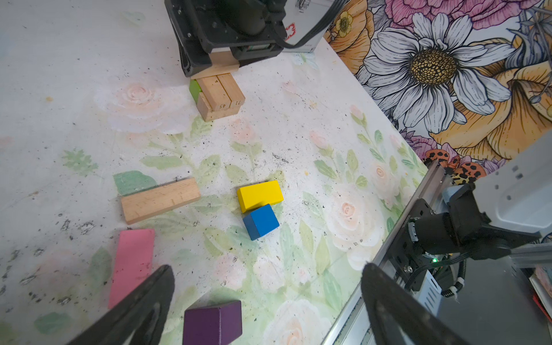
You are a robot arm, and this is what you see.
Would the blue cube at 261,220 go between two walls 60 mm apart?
yes
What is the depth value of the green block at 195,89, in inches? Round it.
approximately 11 in
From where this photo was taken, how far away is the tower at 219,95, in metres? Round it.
approximately 0.27 m
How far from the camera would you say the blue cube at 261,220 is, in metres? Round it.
approximately 0.23 m
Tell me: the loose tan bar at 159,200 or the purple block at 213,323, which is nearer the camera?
the purple block
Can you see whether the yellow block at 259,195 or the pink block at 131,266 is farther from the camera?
the yellow block
